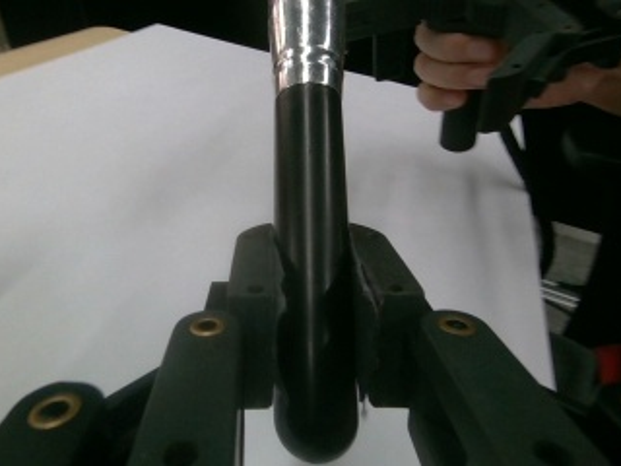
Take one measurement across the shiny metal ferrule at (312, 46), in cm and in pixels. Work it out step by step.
True size ~ 1.5 cm
Edges: (272, 46), (344, 46)
Apparent size = 344 - 272 = 72 px
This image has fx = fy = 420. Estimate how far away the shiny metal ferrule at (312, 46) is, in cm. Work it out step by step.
Depth = focal length * true size / apparent size = 420 * 1.5 / 72 = 8.8 cm
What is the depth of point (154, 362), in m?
0.196
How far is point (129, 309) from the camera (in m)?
0.217
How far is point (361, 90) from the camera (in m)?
0.493
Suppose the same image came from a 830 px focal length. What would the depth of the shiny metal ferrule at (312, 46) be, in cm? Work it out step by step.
Depth = focal length * true size / apparent size = 830 * 1.5 / 72 = 17.3 cm
